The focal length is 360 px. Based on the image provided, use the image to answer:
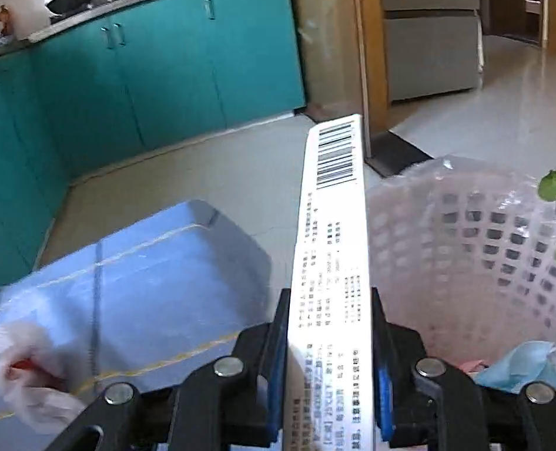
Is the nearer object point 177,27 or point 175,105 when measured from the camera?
point 177,27

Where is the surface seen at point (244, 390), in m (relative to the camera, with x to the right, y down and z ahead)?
(-0.009, 0.038, 0.078)

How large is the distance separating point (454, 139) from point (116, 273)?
141.3 cm

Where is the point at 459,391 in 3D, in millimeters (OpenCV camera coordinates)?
(37, 36, 64)

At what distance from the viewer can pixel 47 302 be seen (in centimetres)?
31.5

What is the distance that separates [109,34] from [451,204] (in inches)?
61.95

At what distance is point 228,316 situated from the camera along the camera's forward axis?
26.2cm

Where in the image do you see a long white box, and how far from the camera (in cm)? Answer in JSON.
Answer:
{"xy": [333, 279], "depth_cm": 10.2}

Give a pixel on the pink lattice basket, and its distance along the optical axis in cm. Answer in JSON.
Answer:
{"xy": [489, 243], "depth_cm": 29.2}

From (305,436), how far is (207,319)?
0.20 metres

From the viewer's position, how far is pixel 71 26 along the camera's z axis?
47.56 inches

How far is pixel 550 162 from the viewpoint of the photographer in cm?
110.3

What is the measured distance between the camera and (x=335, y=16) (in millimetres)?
1147

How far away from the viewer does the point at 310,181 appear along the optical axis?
128 millimetres

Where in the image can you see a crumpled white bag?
(27,379)

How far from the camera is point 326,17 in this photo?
122.6cm

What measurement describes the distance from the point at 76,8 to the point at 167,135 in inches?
32.39

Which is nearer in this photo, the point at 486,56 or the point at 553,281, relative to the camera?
the point at 553,281

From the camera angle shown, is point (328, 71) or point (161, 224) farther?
point (328, 71)

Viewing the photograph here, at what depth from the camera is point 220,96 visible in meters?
1.61

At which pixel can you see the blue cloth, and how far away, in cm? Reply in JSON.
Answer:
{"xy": [154, 279], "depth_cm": 31.4}
